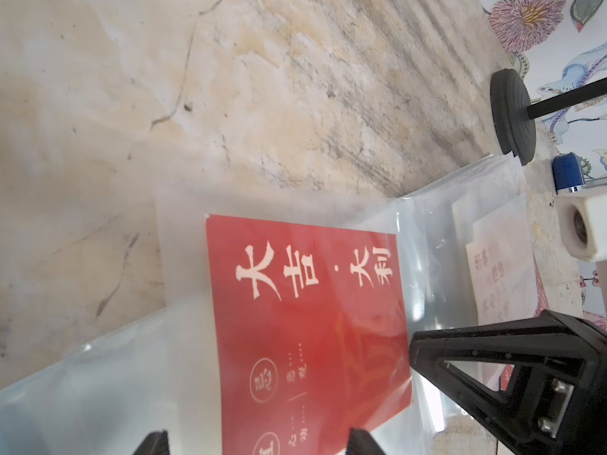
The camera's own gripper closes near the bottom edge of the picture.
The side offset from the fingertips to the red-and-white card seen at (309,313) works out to 2.2 cm right.
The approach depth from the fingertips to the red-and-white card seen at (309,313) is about 6.8 cm.
